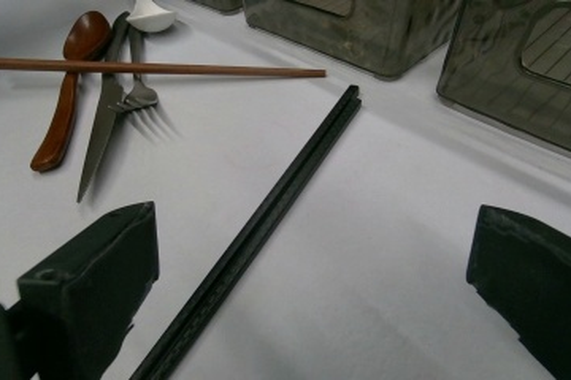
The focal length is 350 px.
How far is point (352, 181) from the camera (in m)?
0.169
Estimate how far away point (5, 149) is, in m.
0.217
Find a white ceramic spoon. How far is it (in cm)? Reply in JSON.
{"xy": [149, 18], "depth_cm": 27.7}
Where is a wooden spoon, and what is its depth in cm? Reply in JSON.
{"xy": [89, 35], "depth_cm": 27.6}
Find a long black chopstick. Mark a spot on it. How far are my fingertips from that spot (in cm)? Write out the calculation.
Where the fingertips would meet: at (304, 210), depth ≈ 11.2 cm
Long black chopstick: at (173, 344), depth ≈ 12.5 cm
Forward = object depth − fingertip depth = 12.5 − 11.2 = 1.3 cm
Right of the fingertips ≈ -4.7 cm
Down from the fingertips ≈ 5.0 cm
Distance = √(forward² + right² + down²) = √(1.3² + (-4.7)² + 5.0²) = 7.0 cm
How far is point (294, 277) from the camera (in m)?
0.139
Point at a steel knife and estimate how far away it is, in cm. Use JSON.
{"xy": [110, 91], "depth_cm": 23.6}
